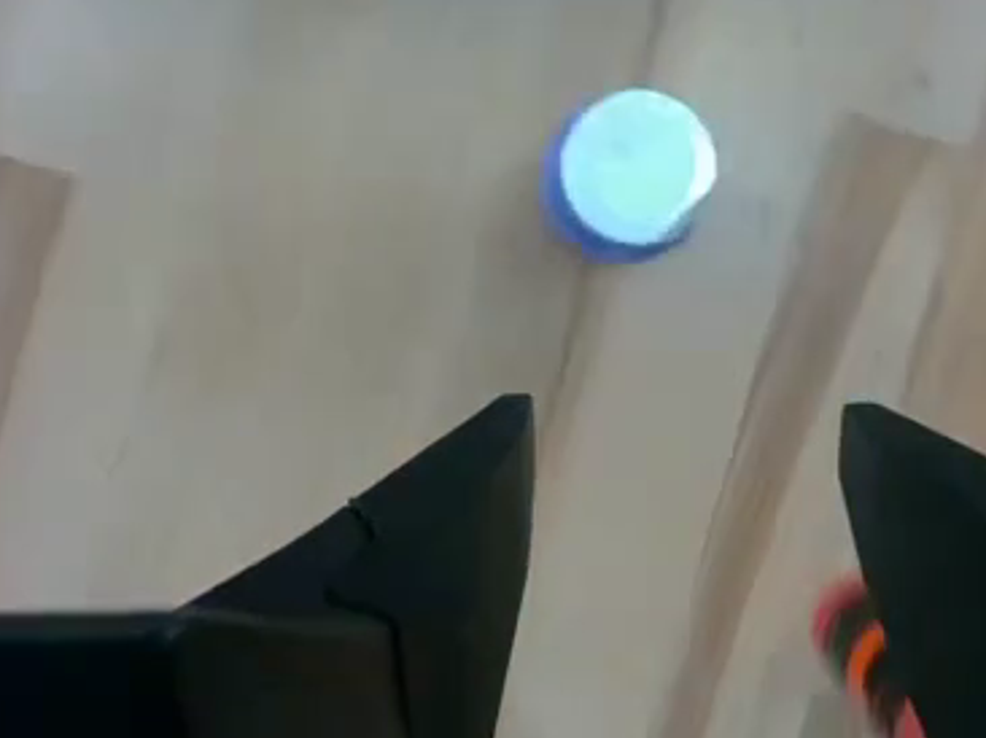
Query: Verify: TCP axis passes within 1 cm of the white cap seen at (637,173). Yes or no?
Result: no
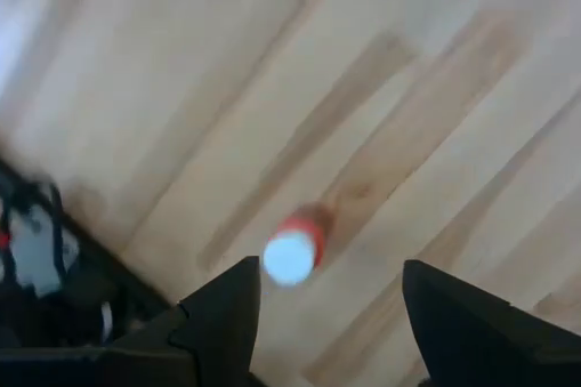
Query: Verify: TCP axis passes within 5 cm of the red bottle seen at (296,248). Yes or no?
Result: yes
